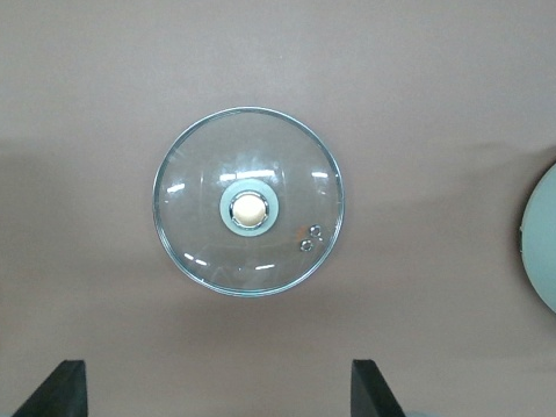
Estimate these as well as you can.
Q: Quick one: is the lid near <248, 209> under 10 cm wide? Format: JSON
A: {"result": false}
